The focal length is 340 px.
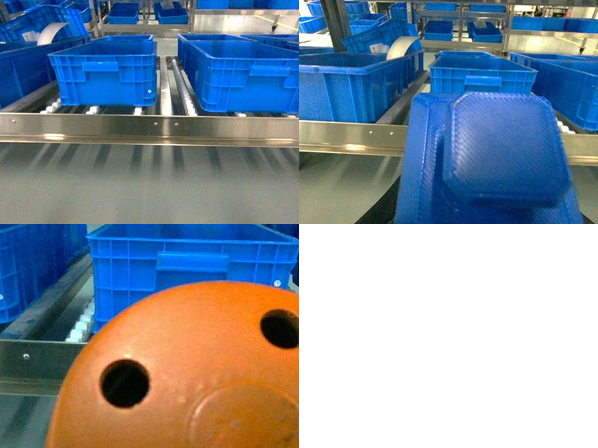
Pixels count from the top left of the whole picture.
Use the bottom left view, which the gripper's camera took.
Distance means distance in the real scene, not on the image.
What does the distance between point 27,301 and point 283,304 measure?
0.650m

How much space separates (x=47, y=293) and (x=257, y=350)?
0.752m

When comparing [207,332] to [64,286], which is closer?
[207,332]

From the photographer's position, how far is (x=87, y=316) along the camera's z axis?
0.629 metres

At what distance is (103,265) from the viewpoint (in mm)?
514

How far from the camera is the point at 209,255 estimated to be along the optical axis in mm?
490

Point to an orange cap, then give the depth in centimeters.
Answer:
(228,411), 6.8 centimeters

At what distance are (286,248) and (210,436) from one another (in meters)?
0.489

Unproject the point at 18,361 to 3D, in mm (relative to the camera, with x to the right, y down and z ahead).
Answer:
(-200, 39, 513)

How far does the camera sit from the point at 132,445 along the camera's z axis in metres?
0.067

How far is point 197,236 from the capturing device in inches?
35.54

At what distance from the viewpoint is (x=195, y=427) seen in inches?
2.66

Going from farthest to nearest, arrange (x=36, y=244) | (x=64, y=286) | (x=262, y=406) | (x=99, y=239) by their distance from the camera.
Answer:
1. (x=64, y=286)
2. (x=36, y=244)
3. (x=99, y=239)
4. (x=262, y=406)

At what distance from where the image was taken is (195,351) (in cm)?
7.5

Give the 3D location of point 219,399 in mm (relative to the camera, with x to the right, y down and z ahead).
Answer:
(14, 13, 69)

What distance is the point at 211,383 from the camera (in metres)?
0.071

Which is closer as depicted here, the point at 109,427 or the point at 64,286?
the point at 109,427
